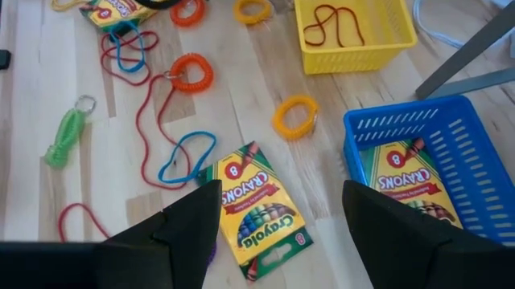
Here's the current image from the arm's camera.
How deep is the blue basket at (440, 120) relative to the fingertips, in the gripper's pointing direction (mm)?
142

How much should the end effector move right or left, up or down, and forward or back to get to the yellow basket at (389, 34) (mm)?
140 to the right; 71 up; 228 forward

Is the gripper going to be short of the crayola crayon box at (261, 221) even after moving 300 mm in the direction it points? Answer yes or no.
No

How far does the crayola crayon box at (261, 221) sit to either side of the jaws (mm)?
6 to the left

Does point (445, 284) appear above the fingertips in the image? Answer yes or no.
No

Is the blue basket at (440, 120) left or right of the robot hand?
right

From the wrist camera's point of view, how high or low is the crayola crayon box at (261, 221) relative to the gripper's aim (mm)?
95 down

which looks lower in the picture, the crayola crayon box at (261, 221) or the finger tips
The crayola crayon box at (261, 221)

